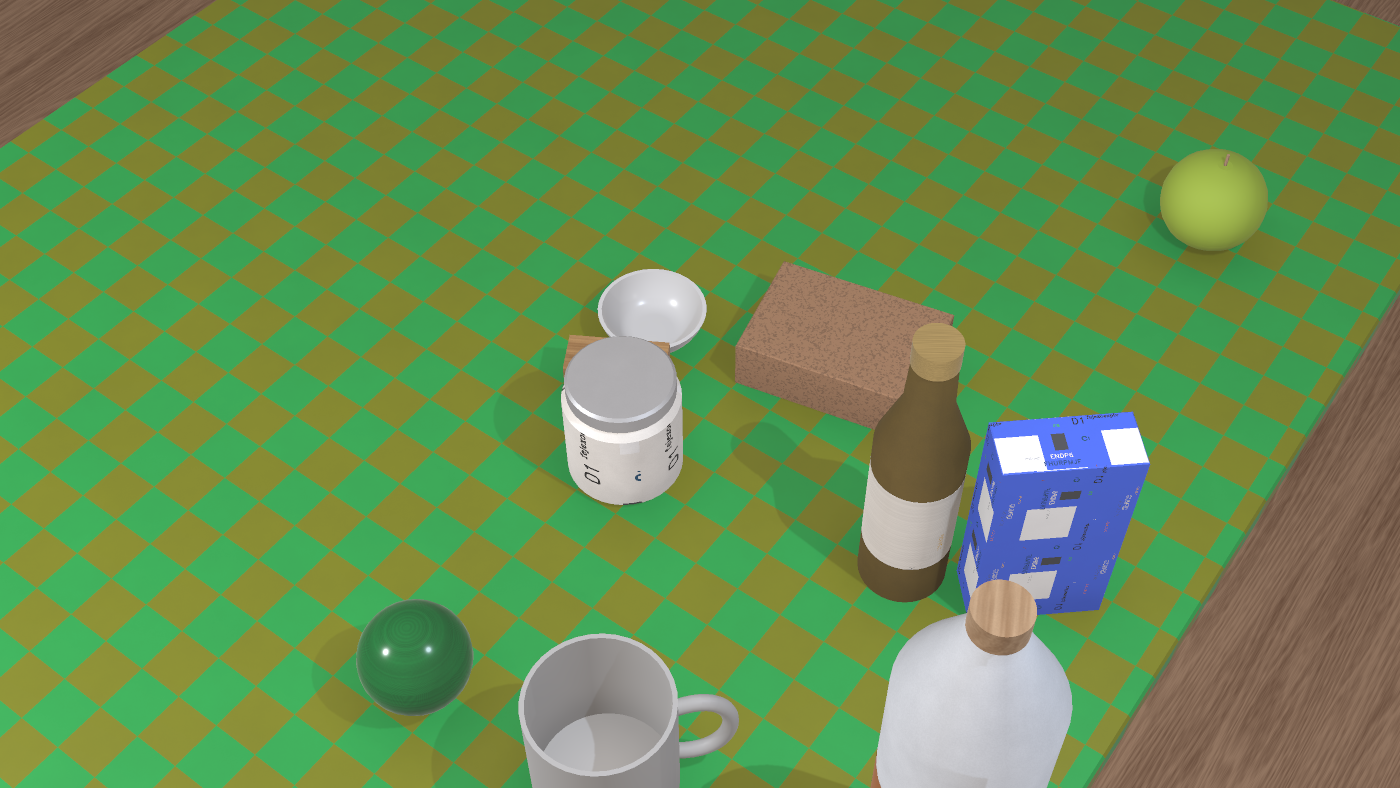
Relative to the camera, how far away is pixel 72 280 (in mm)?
1283

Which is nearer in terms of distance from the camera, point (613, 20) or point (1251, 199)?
point (1251, 199)

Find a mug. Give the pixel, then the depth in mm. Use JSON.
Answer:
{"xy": [610, 717], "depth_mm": 1038}

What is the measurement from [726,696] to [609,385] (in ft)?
0.713

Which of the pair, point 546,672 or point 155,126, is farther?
point 155,126

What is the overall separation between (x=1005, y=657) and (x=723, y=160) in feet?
2.343

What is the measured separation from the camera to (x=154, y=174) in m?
1.358

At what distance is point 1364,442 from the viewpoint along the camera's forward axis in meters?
2.065

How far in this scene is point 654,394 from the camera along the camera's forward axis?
1.085m

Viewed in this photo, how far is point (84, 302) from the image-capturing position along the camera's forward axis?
126.8cm

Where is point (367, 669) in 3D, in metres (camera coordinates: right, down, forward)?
(-0.203, 0.168, 1.003)

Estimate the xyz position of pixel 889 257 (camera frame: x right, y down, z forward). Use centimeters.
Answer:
(15.0, -10.8, 129.6)

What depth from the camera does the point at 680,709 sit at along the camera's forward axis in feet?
3.132

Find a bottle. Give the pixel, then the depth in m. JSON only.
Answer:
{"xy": [975, 700], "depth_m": 0.750}

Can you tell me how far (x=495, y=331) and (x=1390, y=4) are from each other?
194.5 centimetres

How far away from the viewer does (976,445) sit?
1178 millimetres

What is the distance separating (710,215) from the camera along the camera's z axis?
1.326 meters

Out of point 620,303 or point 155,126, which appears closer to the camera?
point 620,303

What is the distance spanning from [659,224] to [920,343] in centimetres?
43.0
